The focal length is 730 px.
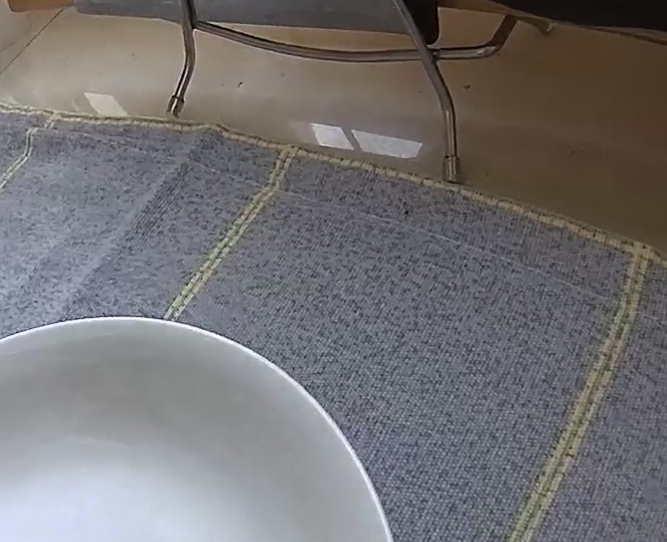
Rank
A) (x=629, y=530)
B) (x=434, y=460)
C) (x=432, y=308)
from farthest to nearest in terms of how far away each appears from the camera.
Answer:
(x=432, y=308), (x=434, y=460), (x=629, y=530)

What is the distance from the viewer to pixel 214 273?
274mm

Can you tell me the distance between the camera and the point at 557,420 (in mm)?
206

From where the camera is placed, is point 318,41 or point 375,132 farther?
point 318,41

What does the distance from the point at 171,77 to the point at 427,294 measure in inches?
7.73

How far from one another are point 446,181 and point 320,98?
0.259ft

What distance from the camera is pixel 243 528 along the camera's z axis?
0.455ft

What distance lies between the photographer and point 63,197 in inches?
12.89

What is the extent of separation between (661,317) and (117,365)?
0.535 feet

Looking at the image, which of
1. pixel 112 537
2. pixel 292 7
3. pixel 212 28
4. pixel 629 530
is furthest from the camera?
pixel 212 28

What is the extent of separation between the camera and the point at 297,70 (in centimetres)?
33.7

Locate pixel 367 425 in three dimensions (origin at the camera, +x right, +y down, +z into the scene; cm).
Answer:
(1.1, 4.5, 22.0)

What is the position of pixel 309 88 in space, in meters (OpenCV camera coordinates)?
(-0.008, -0.082, 0.327)

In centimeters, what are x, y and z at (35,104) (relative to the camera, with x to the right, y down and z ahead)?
(-16.5, -10.0, 39.5)

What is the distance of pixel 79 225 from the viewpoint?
0.31 meters

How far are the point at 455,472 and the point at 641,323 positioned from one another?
75 mm

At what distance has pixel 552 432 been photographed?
0.20 metres

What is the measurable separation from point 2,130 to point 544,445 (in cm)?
32.2

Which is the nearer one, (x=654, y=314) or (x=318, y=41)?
(x=654, y=314)

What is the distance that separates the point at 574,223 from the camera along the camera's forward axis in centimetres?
24.3

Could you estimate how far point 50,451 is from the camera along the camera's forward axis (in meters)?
0.16

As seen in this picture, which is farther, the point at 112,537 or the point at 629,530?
the point at 629,530

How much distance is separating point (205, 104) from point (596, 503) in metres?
0.24
